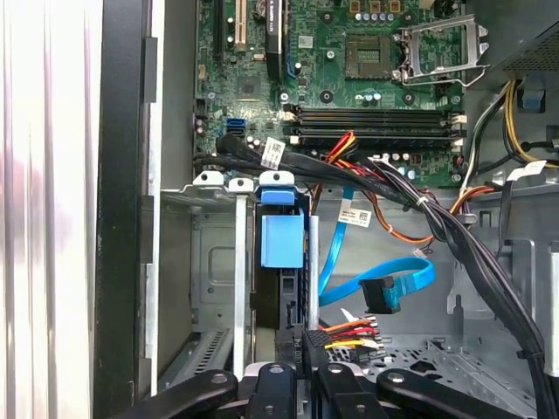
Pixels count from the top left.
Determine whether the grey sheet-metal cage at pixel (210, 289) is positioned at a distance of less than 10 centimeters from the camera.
no
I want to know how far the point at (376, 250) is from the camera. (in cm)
32.9 centimeters
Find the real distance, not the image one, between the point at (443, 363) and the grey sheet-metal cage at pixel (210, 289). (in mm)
211 millimeters
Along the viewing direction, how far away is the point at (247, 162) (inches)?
10.1 inches
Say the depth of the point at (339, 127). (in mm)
308 millimeters
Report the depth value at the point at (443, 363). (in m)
0.284 meters
